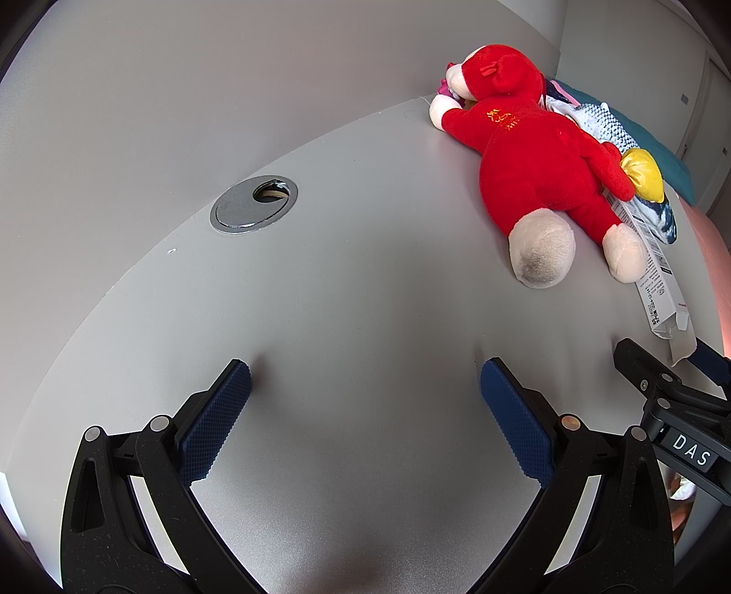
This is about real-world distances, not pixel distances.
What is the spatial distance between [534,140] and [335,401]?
0.583 feet

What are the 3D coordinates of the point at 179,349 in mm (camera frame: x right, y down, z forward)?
(-95, 29, 118)

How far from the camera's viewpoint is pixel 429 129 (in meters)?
0.244

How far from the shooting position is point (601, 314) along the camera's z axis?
0.408ft

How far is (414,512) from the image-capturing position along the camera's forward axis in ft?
0.267

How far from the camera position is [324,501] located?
8.5 centimetres

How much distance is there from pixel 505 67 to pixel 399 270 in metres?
0.180

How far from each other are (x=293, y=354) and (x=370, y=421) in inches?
1.74

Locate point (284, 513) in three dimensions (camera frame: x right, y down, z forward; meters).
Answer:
(-0.032, 0.086, 0.081)

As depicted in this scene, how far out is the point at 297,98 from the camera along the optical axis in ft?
0.586

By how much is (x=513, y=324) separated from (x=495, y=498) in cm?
8.1

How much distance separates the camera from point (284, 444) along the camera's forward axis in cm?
9.7

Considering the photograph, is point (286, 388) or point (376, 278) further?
point (376, 278)

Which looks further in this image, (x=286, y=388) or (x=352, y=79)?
(x=352, y=79)

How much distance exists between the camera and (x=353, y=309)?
5.13 inches

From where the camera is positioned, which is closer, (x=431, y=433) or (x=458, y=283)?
(x=431, y=433)

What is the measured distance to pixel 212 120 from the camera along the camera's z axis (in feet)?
0.450
